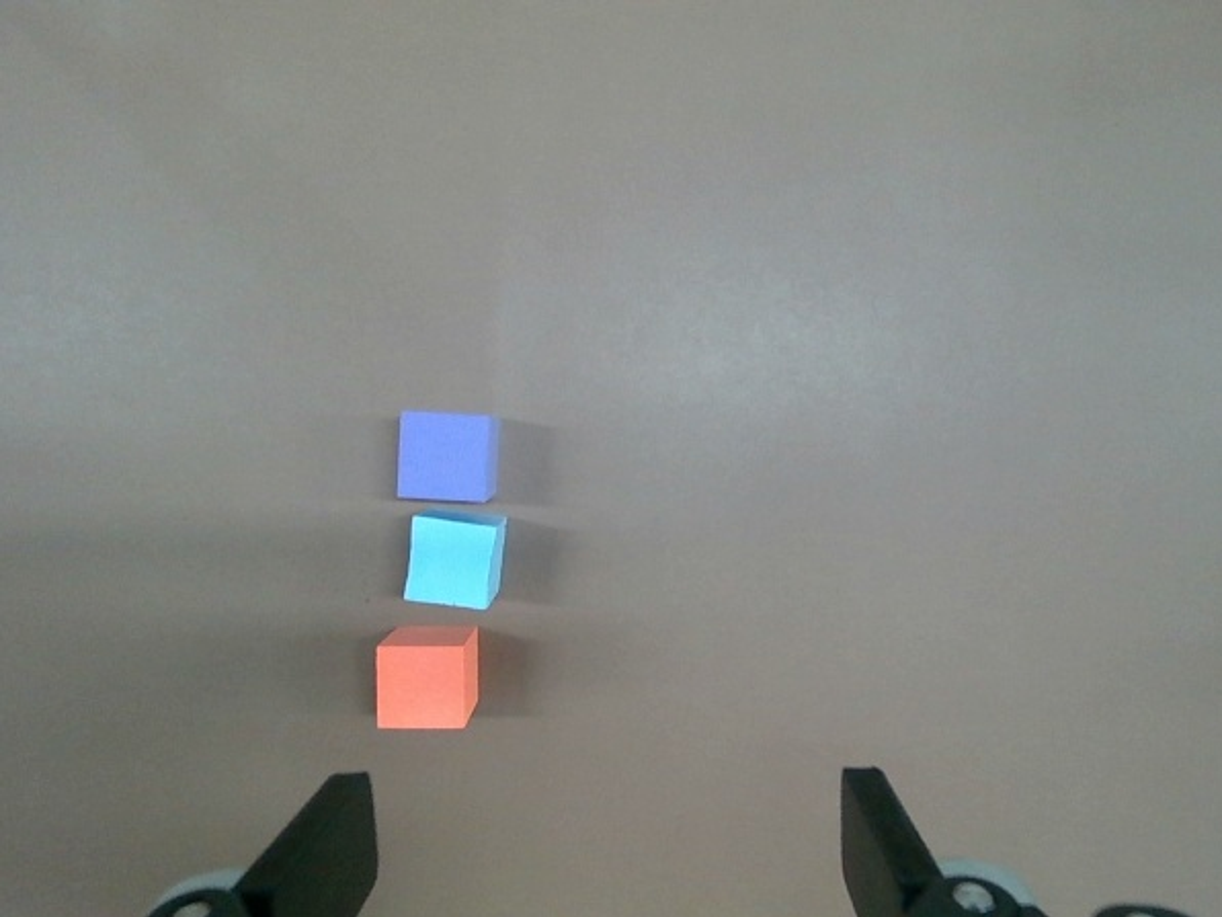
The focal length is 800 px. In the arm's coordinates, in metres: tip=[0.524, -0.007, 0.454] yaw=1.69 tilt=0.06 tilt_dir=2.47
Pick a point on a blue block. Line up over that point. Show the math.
Blue block: pixel (458, 548)
Spot straight below the gripper: (618, 527)
Gap right in the picture: about -0.112 m
Gap up in the picture: about -0.007 m
Picture right, in the arm's axes = (cos(yaw), sin(yaw)) = (cos(1.69), sin(1.69)) = (-0.119, 0.993)
Picture up, in the arm's axes = (-sin(yaw), cos(yaw)) = (-0.993, -0.119)
Move = gap right * picture right + gap up * picture up = -0.112 * (-0.119, 0.993) + (-0.007) * (-0.993, -0.119) = (0.020, -0.110) m
New position = tip + move = (0.524, -0.007) + (0.020, -0.110) = (0.544, -0.117) m
Length of the move = sqrt(0.020^2 + (-0.110)^2) = 0.112 m
Lined up to begin with (within 0.02 m)? 0.112 >= 0.02, so no
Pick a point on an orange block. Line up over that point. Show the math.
Orange block: pixel (425, 661)
Spot straight below the gripper: (618, 527)
Gap right in the picture: about -0.138 m
Gap up in the picture: about -0.087 m
Picture right, in the arm's axes = (cos(yaw), sin(yaw)) = (cos(1.69), sin(1.69)) = (-0.119, 0.993)
Picture up, in the arm's axes = (-sin(yaw), cos(yaw)) = (-0.993, -0.119)
Move = gap right * picture right + gap up * picture up = -0.138 * (-0.119, 0.993) + (-0.087) * (-0.993, -0.119) = (0.103, -0.127) m
New position = tip + move = (0.524, -0.007) + (0.103, -0.127) = (0.627, -0.134) m
Length of the move = sqrt(0.103^2 + (-0.127)^2) = 0.164 m
Lined up to begin with (within 0.02 m)? 0.164 >= 0.02, so no
